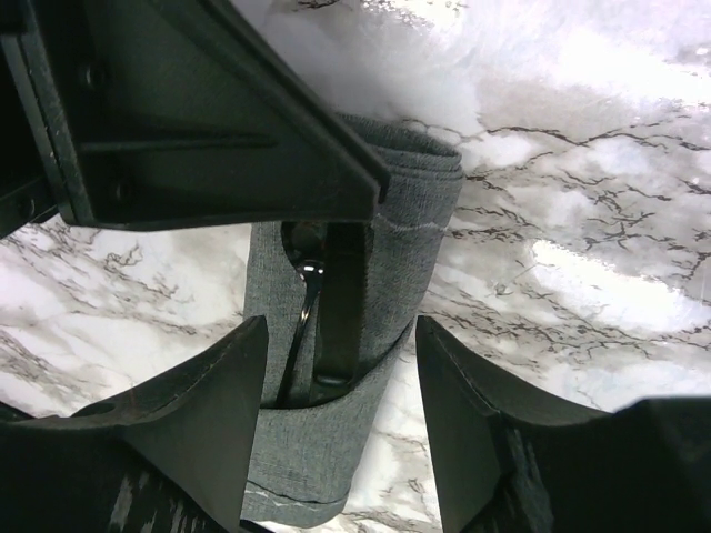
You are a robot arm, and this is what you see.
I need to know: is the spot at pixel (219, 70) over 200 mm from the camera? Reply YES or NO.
NO
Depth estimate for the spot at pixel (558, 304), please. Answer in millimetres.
197 mm from the camera.
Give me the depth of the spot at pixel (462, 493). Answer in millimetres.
It's roughly 84 mm from the lens.
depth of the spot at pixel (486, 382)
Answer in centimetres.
Roughly 8.7 cm from the viewpoint.
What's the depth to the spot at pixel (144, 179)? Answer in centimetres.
The spot at pixel (144, 179) sits about 12.5 cm away.
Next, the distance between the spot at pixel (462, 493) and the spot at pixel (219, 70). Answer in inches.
Just about 4.4 in.
